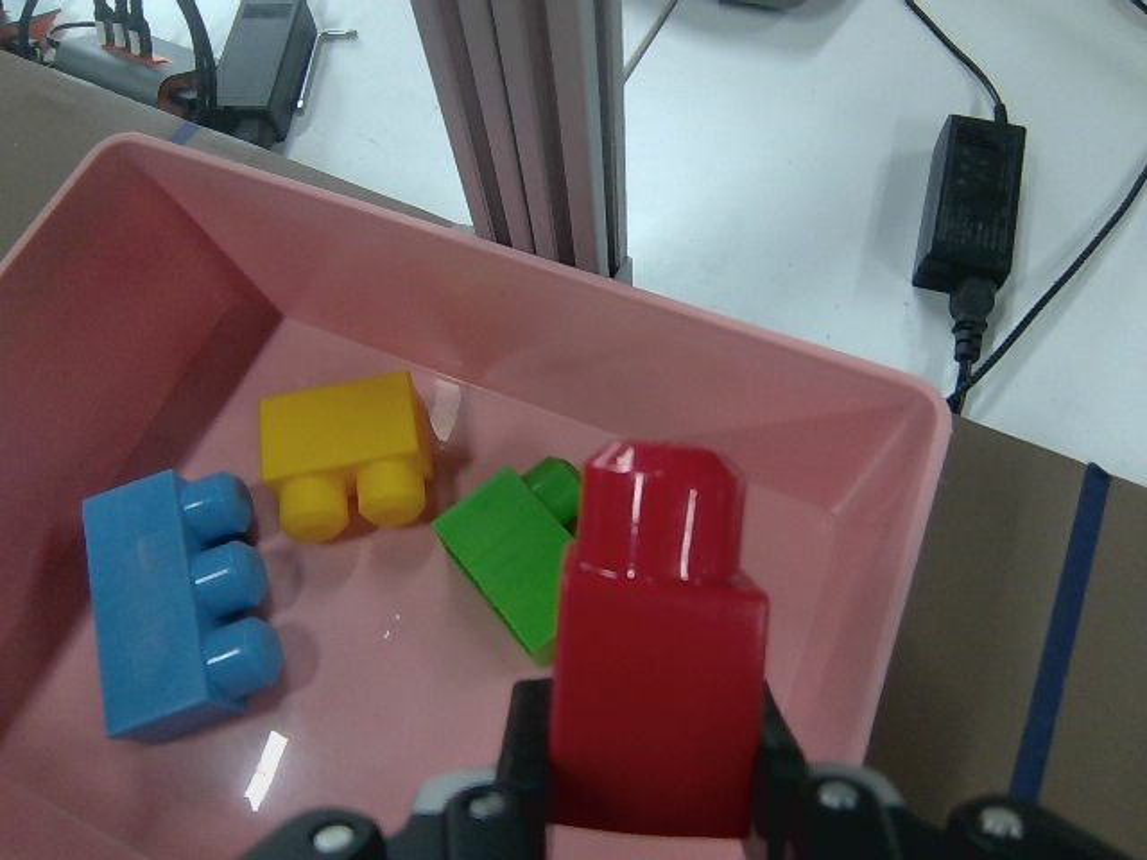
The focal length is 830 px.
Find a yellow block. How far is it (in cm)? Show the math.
Position in the image: (352, 438)
Endpoints: (264, 475), (428, 443)
Size in pixels = √((428 - 264)² + (475 - 443)²) = 167 px
Real size ≈ 6.5 cm
Distance from the camera = focal length × real size / size in pixels = 830 × 6.5 / 167 = 32.3 cm
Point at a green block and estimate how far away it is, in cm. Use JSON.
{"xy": [508, 536], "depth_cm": 31.5}
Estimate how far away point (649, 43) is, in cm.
57.7
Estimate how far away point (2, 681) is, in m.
0.336
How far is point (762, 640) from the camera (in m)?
0.128
